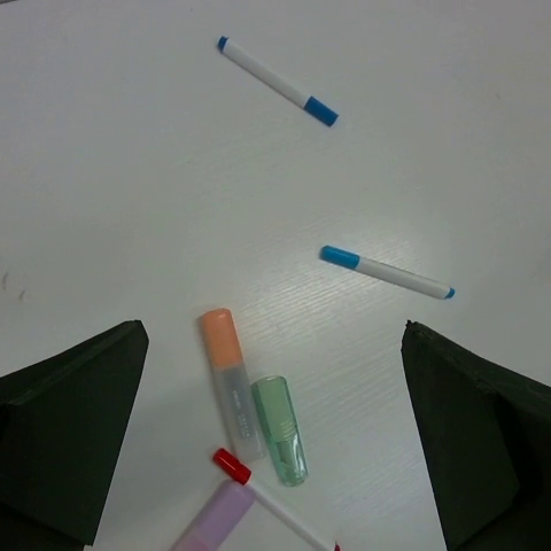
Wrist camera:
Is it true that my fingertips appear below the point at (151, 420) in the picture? No
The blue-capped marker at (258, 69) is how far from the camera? About 397 mm
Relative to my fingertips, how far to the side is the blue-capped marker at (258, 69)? 18 mm left
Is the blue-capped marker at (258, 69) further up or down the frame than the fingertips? Up
